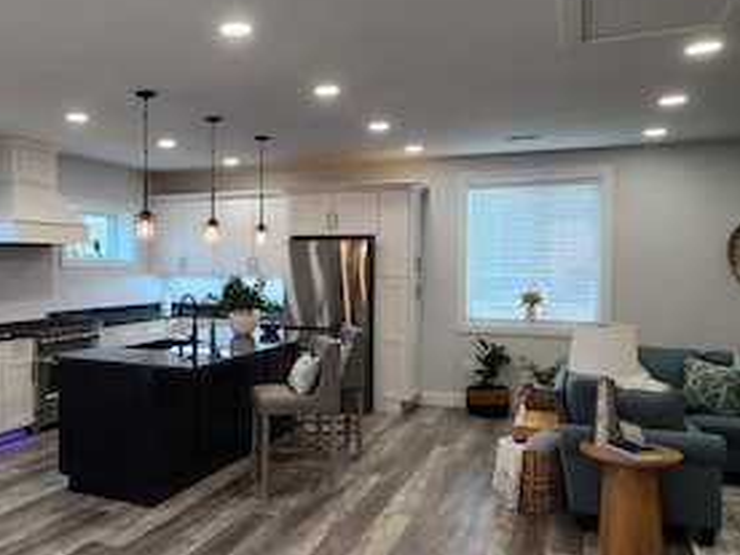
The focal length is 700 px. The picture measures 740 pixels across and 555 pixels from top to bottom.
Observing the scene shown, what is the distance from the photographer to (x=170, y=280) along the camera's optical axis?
8594mm

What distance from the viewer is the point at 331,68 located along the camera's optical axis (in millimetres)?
4035

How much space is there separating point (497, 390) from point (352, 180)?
8.44ft

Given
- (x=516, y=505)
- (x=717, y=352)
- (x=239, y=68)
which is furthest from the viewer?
(x=717, y=352)

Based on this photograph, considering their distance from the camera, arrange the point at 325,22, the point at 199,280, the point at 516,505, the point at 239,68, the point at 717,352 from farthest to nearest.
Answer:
the point at 199,280, the point at 717,352, the point at 516,505, the point at 239,68, the point at 325,22

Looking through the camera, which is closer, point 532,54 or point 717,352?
point 532,54

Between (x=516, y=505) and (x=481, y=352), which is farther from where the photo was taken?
(x=481, y=352)

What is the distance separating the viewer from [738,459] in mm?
5502

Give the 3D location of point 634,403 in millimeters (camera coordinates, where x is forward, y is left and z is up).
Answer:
(4717, -1487, -744)

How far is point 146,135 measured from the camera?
5.83 meters

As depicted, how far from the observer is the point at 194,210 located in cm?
823

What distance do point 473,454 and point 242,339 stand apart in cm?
203

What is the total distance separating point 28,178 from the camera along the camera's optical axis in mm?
5884

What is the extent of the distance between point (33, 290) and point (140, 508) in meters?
3.14

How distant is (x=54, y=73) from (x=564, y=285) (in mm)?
5406

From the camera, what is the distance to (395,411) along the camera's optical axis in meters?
7.32

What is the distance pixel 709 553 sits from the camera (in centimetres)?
423

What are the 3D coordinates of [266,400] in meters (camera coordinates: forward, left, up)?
(4.64, 0.72, -0.81)

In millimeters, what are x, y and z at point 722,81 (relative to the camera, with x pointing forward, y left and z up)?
(4827, -2028, 1198)

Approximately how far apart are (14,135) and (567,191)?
5.33 m

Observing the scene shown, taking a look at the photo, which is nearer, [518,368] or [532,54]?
[532,54]

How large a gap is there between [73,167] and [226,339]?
255 centimetres

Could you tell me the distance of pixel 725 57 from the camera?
428cm
